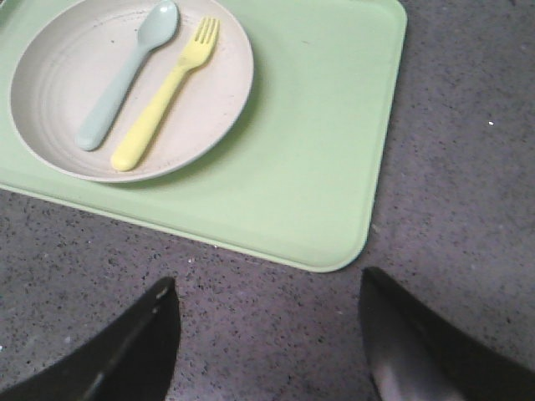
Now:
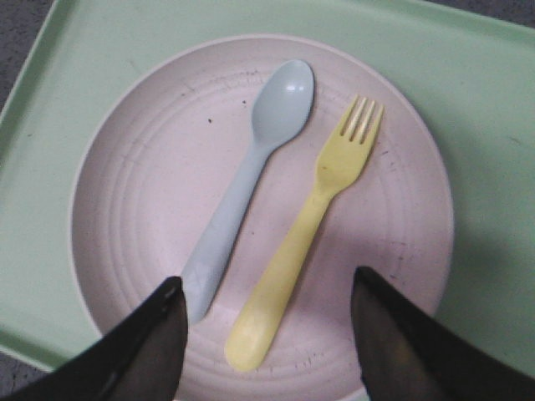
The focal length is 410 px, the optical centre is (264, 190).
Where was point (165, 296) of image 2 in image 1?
on the gripper
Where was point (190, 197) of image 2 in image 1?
[95, 83]
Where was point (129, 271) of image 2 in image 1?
[49, 123]
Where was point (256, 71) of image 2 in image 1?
[143, 11]
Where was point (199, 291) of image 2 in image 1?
[96, 129]
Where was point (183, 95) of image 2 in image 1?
[95, 26]
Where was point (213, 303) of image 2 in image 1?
[107, 140]
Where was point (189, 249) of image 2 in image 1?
[92, 111]
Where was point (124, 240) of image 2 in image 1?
[48, 106]
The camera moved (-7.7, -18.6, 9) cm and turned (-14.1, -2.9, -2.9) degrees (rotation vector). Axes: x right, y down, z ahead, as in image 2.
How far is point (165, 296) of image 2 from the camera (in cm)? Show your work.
Match in image 1: it moves with the camera, so can't triangulate
Depth by eye ≈ 9.9 cm
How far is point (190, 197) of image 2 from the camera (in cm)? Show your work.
Match in image 1: (95, 83)
Lens distortion: small
Without the rotation = (95, 83) rotated by (14.1, 2.9, 2.9) degrees = (111, -40)
Parallax in y = -40 - 197 = -237 px
Pixels from centre = -40 - 190 = -230 px
Depth = (focal length * move down - pixels from centre * move ahead) / parallax = (410 * (-18.6) - (-230) * 9) / (-237) = (-7626 - (-2070)) / (-237) = -5556 / (-237) = 23.4 cm
